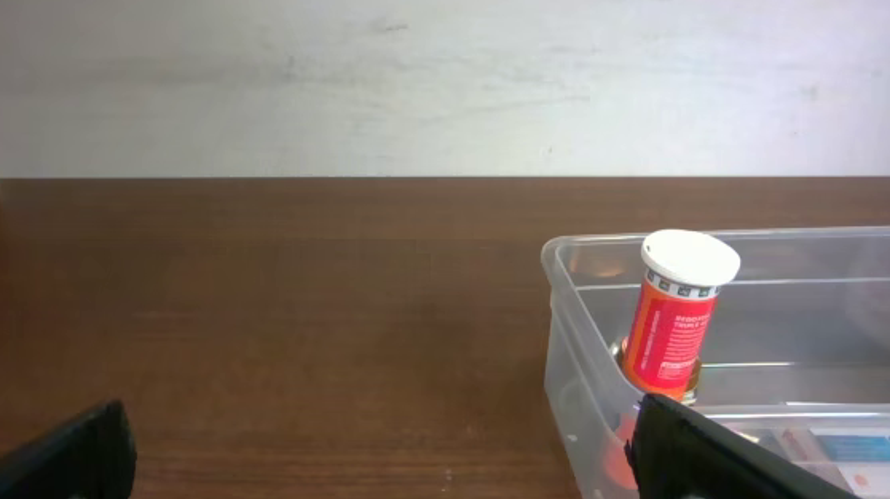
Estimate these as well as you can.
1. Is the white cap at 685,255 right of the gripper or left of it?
right
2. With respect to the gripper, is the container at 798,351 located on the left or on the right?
right
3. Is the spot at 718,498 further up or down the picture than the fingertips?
down
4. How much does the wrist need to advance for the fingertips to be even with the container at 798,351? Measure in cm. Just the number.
19.7
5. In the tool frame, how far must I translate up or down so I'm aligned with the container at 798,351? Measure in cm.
down by 13.7
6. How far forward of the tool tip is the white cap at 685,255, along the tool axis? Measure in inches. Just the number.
4.3
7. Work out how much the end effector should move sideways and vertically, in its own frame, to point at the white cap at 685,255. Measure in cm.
right by 11.7, then down by 2.2
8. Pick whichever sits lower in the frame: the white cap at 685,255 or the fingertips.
the fingertips
